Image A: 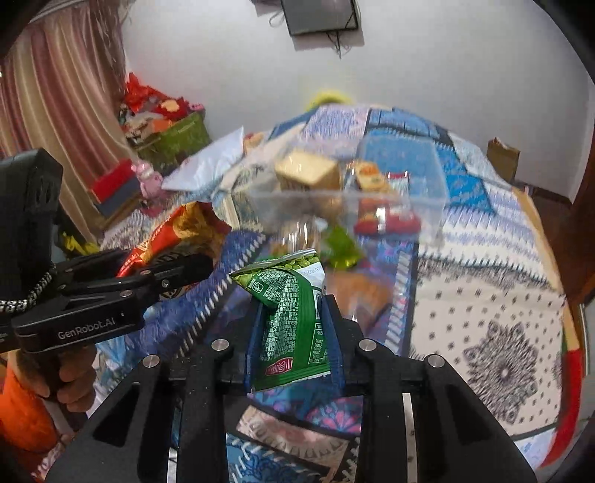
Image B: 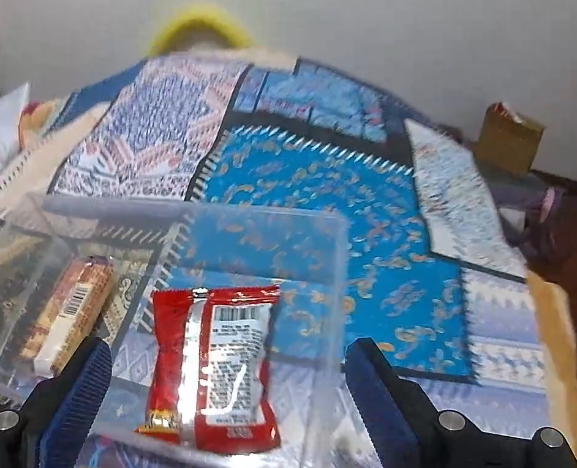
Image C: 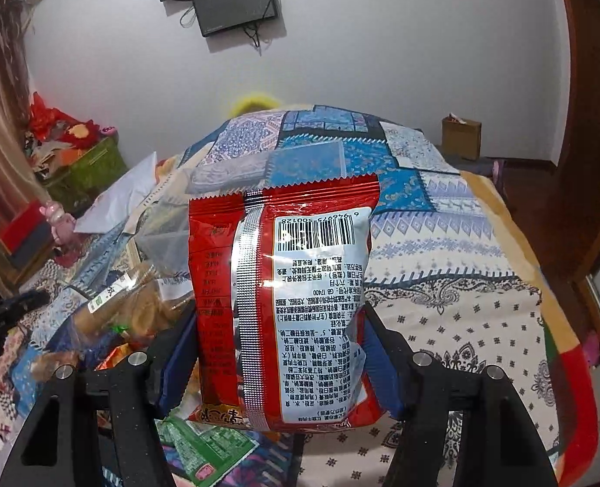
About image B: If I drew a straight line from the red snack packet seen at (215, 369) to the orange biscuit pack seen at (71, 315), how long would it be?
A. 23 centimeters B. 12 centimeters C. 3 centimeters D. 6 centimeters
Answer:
B.
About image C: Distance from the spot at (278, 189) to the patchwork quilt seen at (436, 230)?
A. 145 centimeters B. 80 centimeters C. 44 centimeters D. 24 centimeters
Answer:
D.
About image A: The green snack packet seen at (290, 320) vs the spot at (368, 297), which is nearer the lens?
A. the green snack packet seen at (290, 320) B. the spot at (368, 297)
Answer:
A.
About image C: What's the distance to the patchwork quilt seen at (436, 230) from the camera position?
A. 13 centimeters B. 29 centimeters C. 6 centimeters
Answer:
B.
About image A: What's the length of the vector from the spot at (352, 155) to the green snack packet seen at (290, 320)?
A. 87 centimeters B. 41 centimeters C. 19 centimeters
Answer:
B.
